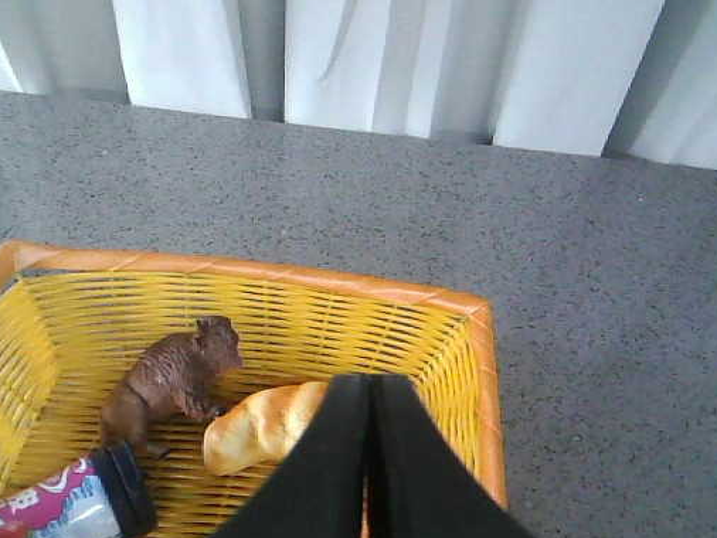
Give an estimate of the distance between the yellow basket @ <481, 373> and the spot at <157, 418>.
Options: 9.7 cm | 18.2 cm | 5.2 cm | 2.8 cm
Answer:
18.2 cm
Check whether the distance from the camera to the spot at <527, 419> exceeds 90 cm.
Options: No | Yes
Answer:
No
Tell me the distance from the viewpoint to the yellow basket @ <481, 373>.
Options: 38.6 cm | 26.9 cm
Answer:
38.6 cm
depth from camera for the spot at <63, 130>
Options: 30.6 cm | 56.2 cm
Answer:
56.2 cm
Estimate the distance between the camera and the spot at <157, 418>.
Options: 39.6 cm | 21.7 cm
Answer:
39.6 cm
